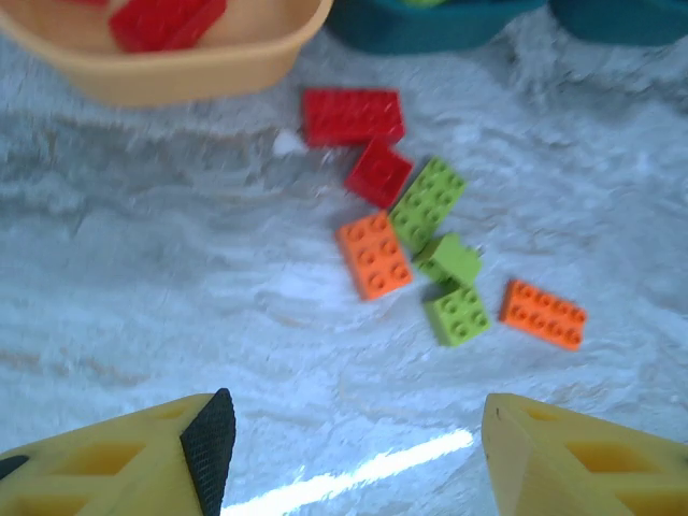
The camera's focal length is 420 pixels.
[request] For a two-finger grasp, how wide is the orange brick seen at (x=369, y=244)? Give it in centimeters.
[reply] Approx. 3.3 centimeters
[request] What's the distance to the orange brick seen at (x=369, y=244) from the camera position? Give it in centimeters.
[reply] Approx. 25.7 centimeters
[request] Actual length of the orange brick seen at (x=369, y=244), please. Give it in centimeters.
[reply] Approx. 4.7 centimeters
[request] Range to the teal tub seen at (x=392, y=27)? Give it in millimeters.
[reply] Approx. 254 millimeters
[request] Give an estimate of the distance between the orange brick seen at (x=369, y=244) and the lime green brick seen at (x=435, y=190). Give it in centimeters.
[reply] Approx. 6.5 centimeters
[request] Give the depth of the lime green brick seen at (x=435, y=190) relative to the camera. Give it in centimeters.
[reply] Approx. 28.4 centimeters
